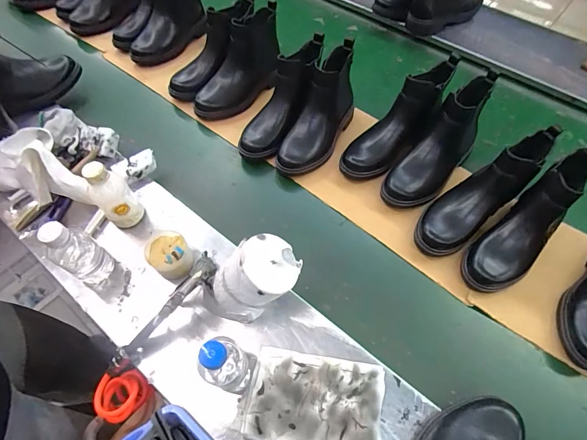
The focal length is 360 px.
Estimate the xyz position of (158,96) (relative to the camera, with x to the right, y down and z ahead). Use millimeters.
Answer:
(-326, -298, 871)

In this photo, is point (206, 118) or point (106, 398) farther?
point (206, 118)

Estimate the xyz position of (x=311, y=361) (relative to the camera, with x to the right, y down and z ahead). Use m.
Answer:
(0.025, 0.198, 0.503)

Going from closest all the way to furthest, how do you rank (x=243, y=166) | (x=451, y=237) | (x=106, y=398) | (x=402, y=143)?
(x=106, y=398) → (x=451, y=237) → (x=402, y=143) → (x=243, y=166)

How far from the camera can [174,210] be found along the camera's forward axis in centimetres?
66.0

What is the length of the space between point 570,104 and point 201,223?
2.881ft

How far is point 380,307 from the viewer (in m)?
0.579

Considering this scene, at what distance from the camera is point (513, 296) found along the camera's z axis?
58.8cm

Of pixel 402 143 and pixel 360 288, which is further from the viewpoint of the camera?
pixel 402 143

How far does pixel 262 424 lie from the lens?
460 mm

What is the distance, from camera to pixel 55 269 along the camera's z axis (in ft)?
1.935

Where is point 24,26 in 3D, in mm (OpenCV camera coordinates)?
(-830, -598, 1113)

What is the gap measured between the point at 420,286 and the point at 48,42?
49.37 inches

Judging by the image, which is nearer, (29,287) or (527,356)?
(527,356)

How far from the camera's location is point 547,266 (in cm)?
61.1

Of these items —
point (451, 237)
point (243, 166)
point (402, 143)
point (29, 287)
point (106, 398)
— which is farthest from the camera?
point (29, 287)

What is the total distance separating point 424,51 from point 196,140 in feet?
2.107

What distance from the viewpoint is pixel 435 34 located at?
3.110 ft

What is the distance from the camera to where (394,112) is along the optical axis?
0.689 m

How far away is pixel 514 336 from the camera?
56.3 centimetres

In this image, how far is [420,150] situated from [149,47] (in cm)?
72.1

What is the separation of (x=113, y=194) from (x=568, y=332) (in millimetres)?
740

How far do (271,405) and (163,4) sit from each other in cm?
93.1
